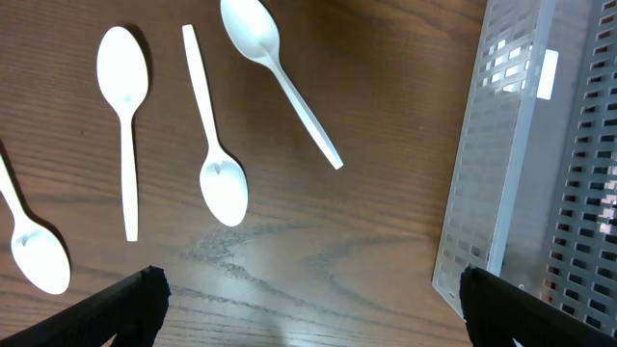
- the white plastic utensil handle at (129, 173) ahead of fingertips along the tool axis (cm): 16
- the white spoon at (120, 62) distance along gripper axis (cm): 19
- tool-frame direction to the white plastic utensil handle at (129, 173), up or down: down
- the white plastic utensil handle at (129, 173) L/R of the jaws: left
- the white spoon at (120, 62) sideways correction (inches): left by 6
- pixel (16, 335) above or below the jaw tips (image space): below
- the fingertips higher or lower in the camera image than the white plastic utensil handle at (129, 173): lower
